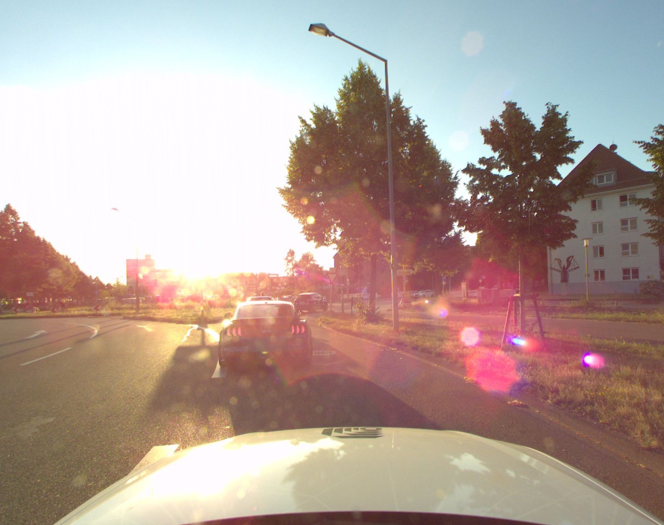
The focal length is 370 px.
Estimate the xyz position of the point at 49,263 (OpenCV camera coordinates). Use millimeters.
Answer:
(-39978, 261, 54290)

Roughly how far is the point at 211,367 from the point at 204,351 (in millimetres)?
2516

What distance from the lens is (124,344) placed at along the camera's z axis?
39.1 feet

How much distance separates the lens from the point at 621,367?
18.6ft

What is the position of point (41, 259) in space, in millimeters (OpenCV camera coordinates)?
(-40275, -205, 53257)

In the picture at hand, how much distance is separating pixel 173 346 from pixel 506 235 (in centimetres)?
977

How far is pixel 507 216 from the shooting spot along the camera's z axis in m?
8.49

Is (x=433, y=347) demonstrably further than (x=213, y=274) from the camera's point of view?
No

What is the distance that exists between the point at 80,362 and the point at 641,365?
11.5 m

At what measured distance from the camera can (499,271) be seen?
60.5m

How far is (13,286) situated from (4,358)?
2225 inches

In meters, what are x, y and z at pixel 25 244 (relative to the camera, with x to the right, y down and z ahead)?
(-41.29, -2.31, 52.11)

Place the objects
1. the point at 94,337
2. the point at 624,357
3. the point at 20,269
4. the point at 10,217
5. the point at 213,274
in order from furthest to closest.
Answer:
1. the point at 10,217
2. the point at 20,269
3. the point at 213,274
4. the point at 94,337
5. the point at 624,357

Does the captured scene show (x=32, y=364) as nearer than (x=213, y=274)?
Yes

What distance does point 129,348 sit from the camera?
1107cm

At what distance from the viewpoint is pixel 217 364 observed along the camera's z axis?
7922 millimetres

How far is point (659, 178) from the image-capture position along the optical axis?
1100 centimetres

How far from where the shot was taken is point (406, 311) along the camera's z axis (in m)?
24.8

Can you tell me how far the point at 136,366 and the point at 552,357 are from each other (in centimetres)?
862

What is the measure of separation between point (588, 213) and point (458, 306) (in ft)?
90.7

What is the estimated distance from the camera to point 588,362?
247 inches

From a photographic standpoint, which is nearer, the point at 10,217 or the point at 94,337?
the point at 94,337

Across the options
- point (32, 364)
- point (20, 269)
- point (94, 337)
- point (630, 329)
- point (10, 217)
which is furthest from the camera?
point (10, 217)
